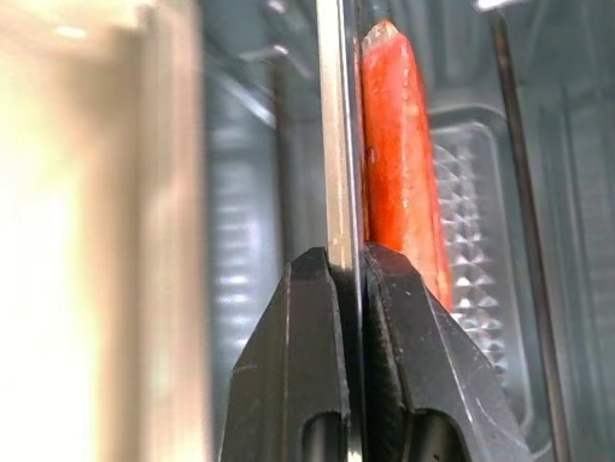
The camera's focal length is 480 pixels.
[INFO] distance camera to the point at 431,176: 111 mm
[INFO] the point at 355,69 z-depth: 98 mm
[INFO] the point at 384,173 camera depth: 106 mm
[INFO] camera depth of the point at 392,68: 110 mm
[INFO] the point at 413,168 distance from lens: 106 mm
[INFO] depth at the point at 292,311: 70 mm
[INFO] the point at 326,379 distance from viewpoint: 61 mm
